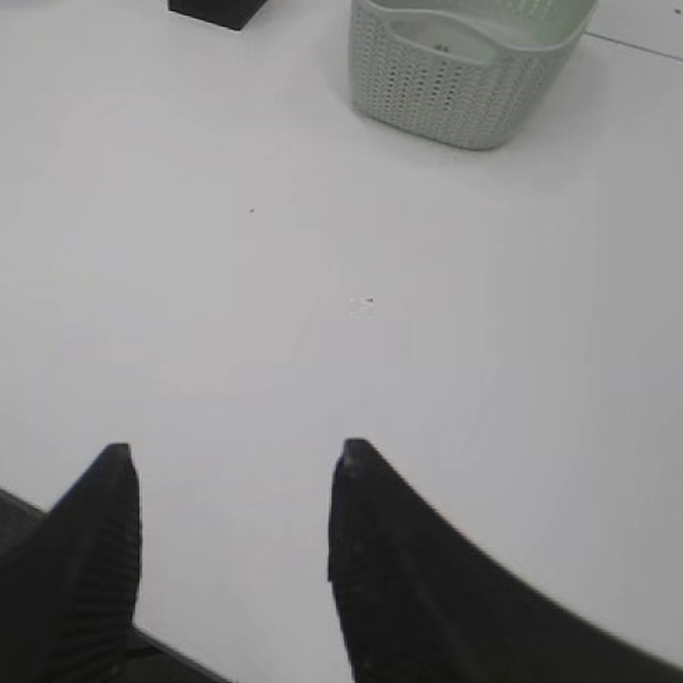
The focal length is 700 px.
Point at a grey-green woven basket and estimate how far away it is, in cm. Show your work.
Pixel: (461, 66)
Opposite edges: (349, 75), (558, 75)
Size in pixels = 558 − 349 = 209 px
True size ≈ 13.7 cm
Depth = focal length × true size ÷ size in pixels = 700 × 13.7 ÷ 209 = 45.9 cm
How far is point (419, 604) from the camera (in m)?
0.07
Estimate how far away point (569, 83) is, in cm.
56.3
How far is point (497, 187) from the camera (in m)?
0.49
